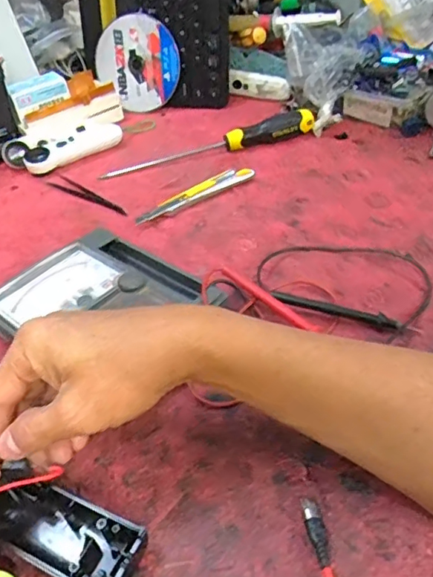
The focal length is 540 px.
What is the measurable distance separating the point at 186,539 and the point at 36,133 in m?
0.494

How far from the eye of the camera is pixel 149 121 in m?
0.679

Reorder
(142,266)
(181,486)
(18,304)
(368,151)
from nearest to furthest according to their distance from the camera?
(181,486) → (18,304) → (142,266) → (368,151)

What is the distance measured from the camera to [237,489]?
32.2 cm

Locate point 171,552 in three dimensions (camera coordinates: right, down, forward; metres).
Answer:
(-0.025, 0.145, 0.299)

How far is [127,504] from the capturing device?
1.053 feet

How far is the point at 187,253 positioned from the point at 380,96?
0.307m

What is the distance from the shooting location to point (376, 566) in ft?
0.925

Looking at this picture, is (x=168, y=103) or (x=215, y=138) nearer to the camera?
(x=215, y=138)

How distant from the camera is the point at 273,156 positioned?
1.960 feet

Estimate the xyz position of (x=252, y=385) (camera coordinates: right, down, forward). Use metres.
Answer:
(0.019, 0.051, 0.285)

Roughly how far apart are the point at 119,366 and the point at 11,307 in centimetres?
18.0

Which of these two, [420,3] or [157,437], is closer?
[157,437]

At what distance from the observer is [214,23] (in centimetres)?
64.4

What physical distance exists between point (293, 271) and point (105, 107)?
0.361 metres

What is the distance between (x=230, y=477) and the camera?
328 millimetres

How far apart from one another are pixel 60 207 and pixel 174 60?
251mm

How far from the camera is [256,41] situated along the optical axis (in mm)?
663

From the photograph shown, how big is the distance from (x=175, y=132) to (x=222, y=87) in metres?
0.090

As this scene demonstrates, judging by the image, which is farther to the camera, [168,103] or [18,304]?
[168,103]

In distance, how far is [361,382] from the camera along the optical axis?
0.901ft

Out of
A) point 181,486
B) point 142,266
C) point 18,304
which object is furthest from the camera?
point 142,266

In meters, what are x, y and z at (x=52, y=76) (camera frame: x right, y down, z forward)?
(-0.196, -0.255, 0.656)
